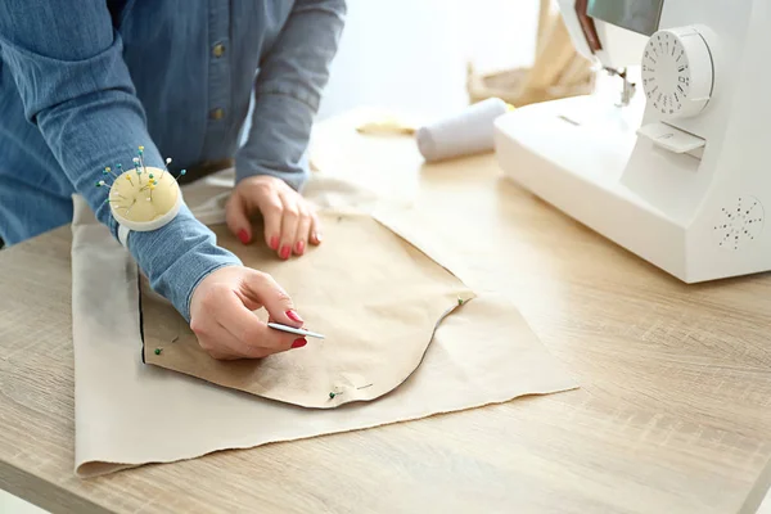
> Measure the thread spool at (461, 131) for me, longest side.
Looks like 0.12 metres.
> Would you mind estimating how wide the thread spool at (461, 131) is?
I'd say 0.05 metres.
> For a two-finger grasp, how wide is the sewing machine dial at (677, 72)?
My estimate is 0.08 metres.
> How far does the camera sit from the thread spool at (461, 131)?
Its depth is about 1.49 metres.
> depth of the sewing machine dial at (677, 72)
About 1.16 metres from the camera.
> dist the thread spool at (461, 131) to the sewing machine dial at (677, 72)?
Just about 0.37 metres.
